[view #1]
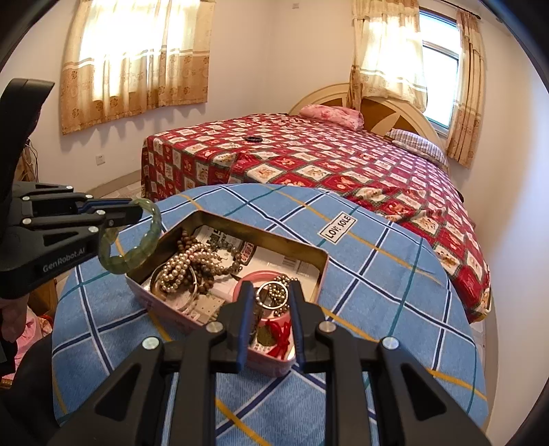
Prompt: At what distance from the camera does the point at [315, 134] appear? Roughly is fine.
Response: 116 centimeters.

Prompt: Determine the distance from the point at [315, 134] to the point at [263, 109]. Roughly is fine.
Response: Around 178 centimeters.

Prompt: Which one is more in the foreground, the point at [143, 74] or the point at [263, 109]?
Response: Going with the point at [143, 74].

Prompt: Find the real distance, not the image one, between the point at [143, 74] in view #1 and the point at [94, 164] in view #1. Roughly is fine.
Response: Estimated: 89 centimeters.

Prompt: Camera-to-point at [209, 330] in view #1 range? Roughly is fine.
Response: Roughly 7 centimeters.

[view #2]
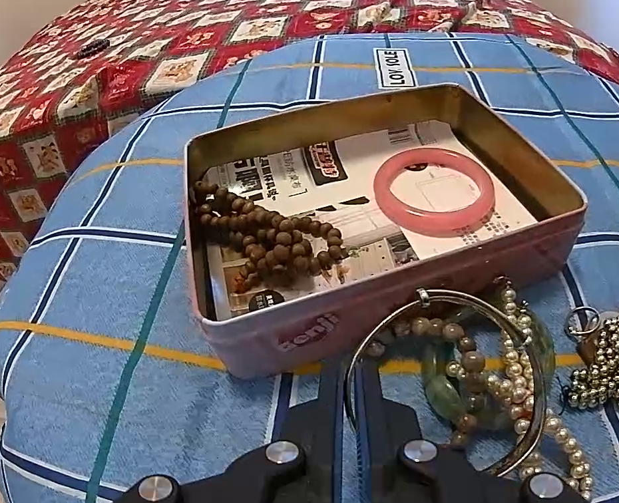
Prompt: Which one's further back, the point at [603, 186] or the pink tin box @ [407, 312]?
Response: My answer is the point at [603, 186].

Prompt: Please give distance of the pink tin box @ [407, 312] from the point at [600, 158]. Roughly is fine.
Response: Approximately 23 centimeters.

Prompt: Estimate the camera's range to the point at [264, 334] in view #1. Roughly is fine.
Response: 20 centimeters, roughly.

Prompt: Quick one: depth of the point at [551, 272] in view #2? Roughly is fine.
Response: 20 centimeters.

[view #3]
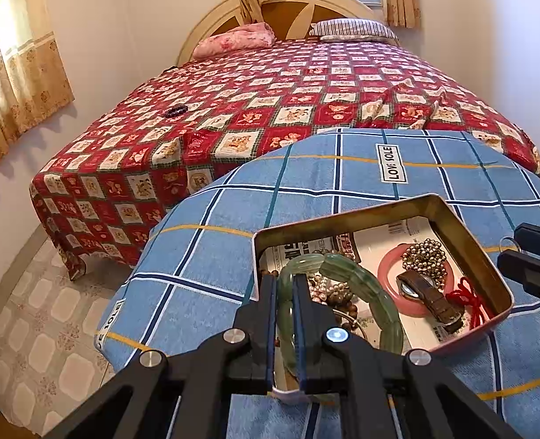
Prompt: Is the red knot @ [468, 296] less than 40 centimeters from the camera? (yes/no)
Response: Yes.

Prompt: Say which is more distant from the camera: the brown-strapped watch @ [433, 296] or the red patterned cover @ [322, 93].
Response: I think the red patterned cover.

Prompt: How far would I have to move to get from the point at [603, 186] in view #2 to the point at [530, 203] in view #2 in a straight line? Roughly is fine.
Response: Best guess: 8 centimeters.

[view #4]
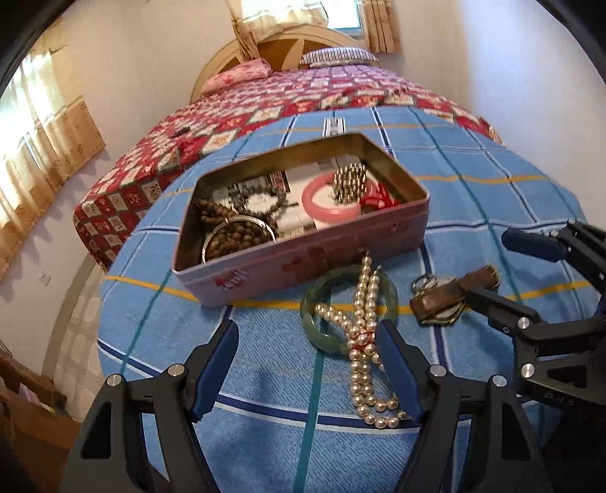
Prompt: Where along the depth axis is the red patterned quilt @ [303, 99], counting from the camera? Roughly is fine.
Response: Depth: 52 centimeters.

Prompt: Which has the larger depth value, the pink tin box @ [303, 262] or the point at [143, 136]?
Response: It would be the point at [143, 136].

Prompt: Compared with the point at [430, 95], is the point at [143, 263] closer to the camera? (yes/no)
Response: Yes.

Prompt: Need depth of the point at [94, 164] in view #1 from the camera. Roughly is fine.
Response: That's 129 centimeters.

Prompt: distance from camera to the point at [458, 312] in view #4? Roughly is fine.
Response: 13 centimeters, roughly.

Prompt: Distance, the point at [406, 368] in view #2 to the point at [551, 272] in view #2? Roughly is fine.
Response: Estimated: 10 centimeters.

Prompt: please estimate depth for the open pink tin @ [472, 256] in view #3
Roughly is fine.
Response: The camera is 20 centimeters from the open pink tin @ [472, 256] in view #3.

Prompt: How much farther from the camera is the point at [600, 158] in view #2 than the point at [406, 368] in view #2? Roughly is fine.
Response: About 8 centimeters further away.

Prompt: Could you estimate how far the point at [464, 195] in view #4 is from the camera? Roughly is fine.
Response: About 20 centimeters from the camera.

